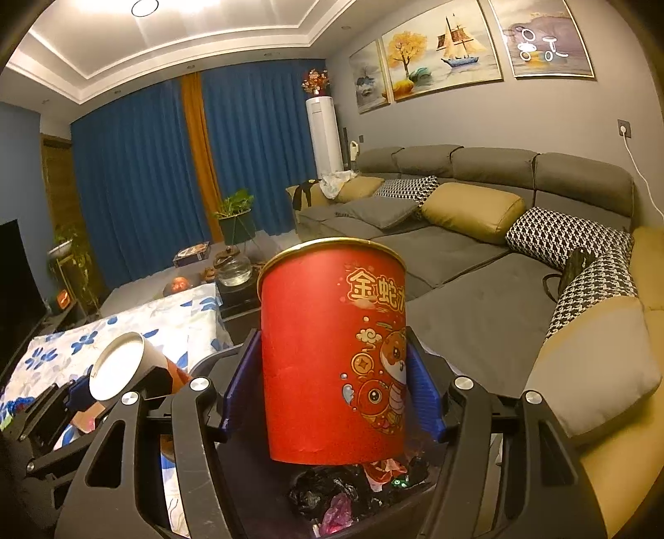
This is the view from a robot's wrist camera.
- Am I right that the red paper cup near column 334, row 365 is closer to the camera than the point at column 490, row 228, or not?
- Yes
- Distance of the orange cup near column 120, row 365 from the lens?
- Approximately 0.11 meters
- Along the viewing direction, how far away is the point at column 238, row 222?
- Approximately 1.20 meters
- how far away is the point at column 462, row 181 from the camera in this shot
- Approximately 1.54 meters
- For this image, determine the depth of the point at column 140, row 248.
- Approximately 2.60 meters
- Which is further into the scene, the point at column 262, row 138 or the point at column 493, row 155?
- The point at column 262, row 138
